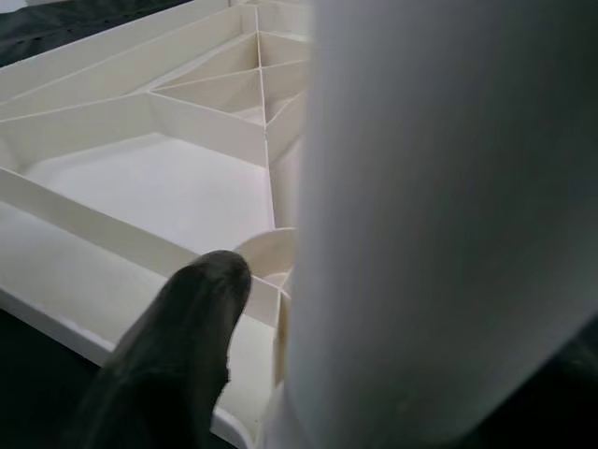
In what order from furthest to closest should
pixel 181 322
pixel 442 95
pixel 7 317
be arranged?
pixel 7 317
pixel 442 95
pixel 181 322

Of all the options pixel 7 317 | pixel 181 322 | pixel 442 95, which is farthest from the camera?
pixel 7 317

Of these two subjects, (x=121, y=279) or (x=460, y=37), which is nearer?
(x=460, y=37)

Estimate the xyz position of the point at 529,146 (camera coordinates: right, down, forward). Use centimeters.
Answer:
(5.1, -1.6, 8.4)

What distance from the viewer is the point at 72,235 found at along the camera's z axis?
21.0 centimetres

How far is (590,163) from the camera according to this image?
0.085 m

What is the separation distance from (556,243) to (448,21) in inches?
2.33

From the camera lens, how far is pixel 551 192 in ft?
0.285

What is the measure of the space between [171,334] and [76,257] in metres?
0.167

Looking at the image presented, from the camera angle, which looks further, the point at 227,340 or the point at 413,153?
the point at 413,153

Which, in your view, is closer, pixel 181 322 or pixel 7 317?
pixel 181 322

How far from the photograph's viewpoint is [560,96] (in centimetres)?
8.0

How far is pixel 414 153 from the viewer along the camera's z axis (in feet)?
0.327

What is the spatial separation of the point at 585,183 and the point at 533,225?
0.048ft

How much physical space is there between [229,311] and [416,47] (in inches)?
2.89

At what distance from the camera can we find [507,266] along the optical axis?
0.092 m

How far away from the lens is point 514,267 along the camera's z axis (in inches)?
3.63

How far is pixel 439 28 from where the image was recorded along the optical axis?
0.088 metres

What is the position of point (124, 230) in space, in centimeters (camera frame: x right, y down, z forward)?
(-8.9, 0.5, 19.1)

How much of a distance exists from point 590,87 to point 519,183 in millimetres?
23

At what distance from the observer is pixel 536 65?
0.081 meters

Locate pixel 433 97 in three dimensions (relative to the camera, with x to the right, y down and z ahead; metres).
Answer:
(0.033, -0.030, 0.093)
